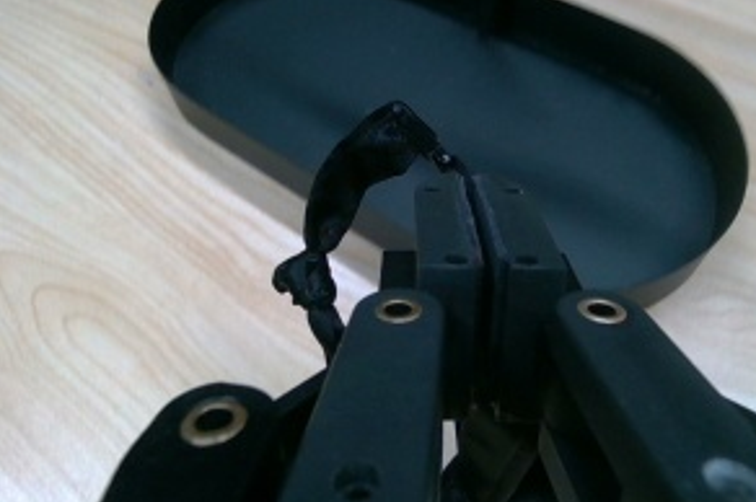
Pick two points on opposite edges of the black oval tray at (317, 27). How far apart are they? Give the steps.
True span ≈ 29.4 cm
Opposite edges: (159, 6), (741, 195)
Apparent span = √((741 − 159)² + (195 − 6)²) = 612 px
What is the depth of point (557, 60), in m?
0.297
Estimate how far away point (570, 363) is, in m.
0.067
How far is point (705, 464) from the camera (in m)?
0.049
